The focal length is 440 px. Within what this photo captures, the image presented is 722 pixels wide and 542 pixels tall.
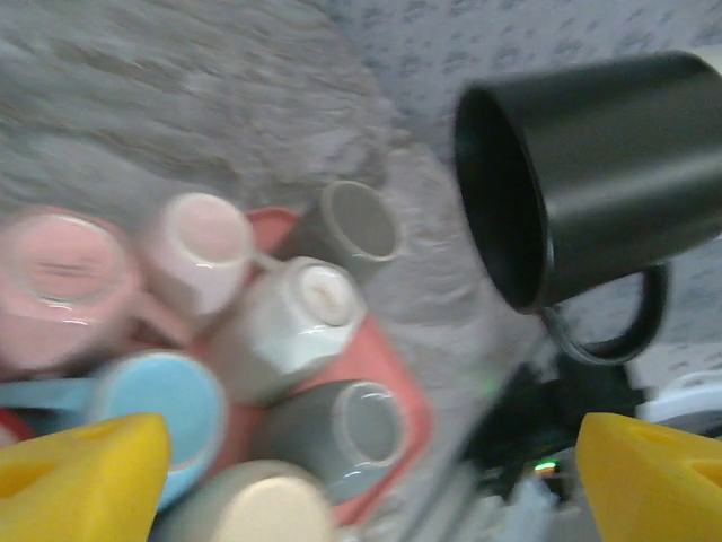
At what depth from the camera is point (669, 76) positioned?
13.7 cm

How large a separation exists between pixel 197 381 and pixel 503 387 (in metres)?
0.414

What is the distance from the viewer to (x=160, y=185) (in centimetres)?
38.5

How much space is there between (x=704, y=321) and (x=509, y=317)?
0.960 feet

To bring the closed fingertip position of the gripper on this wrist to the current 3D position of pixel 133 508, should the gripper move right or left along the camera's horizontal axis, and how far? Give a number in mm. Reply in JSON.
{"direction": "left", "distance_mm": 44}

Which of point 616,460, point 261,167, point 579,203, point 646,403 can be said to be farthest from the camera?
point 261,167

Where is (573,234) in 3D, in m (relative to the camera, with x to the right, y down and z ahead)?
(0.061, -0.011, 0.130)

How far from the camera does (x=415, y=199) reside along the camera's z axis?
629 mm

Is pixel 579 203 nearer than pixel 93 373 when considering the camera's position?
Yes

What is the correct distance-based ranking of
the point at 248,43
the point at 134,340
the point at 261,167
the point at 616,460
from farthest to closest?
the point at 248,43 → the point at 261,167 → the point at 134,340 → the point at 616,460

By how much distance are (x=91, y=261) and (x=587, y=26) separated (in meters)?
0.691

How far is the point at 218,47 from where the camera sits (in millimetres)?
532

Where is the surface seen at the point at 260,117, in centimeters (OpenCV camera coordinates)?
(-12.4, -17.8, 51.2)

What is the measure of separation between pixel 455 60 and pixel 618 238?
69.7cm

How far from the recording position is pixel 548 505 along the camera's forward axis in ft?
1.570

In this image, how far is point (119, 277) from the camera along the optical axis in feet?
0.685

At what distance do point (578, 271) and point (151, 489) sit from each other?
12.8cm

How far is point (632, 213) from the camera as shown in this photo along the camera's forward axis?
5.18 inches

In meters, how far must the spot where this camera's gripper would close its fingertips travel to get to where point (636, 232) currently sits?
0.103

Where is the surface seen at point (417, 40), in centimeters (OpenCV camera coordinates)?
(8.9, -40.1, 76.1)

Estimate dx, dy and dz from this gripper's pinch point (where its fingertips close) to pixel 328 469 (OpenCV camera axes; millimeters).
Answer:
(-23, 78, 160)

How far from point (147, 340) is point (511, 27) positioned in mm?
684

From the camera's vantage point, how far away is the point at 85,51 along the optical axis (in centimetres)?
40.7

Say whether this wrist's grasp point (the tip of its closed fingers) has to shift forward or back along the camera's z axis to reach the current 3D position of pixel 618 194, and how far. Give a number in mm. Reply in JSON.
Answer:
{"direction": "forward", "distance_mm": 36}

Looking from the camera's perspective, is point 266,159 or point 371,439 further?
point 266,159

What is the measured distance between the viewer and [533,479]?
483 mm

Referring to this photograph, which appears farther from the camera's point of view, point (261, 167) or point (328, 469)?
point (261, 167)
